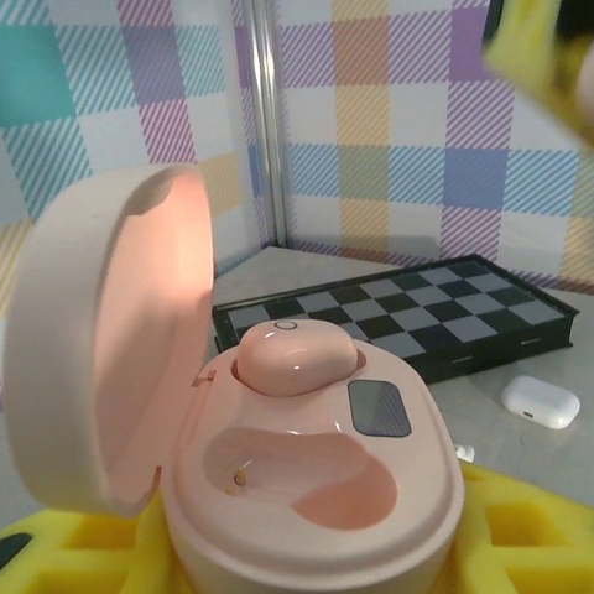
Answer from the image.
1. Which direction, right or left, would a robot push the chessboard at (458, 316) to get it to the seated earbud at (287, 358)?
Left
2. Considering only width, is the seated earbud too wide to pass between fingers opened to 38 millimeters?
No
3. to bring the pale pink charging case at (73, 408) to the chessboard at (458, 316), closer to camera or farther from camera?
Farther
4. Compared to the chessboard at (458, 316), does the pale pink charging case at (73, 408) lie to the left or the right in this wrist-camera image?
Left
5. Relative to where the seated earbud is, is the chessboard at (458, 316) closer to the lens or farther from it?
Farther
